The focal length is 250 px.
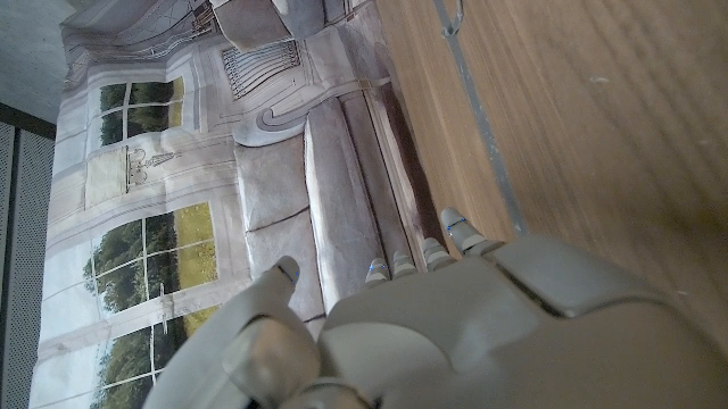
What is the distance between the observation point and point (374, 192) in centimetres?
47.6

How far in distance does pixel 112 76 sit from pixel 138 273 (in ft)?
1.616

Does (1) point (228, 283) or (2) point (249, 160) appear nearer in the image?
(1) point (228, 283)

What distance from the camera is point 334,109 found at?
529 mm

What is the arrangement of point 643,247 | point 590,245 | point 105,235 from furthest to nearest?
point 105,235
point 590,245
point 643,247

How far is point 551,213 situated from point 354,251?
319mm

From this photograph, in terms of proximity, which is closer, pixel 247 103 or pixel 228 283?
pixel 228 283

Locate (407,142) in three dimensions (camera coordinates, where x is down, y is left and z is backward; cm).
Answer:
(-12.6, -9.9, -50.9)

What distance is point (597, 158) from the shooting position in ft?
0.387

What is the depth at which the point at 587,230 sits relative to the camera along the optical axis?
13.4 centimetres

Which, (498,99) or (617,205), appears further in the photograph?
(498,99)

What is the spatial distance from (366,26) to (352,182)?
36.1 cm

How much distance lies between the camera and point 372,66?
22.32 inches

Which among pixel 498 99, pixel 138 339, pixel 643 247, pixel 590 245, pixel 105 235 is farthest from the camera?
pixel 105 235

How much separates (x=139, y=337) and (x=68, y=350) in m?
0.177

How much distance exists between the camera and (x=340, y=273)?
43.5cm

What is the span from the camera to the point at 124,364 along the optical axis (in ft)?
1.495

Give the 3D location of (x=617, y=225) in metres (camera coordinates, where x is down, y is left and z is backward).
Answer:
(0.006, -0.119, -0.117)

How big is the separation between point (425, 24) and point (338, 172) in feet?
0.865

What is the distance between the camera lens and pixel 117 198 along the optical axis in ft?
1.743

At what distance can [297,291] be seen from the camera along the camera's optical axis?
458 millimetres

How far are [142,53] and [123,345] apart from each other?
27.33 inches

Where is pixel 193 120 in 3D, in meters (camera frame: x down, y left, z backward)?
(-0.192, 0.383, -0.589)
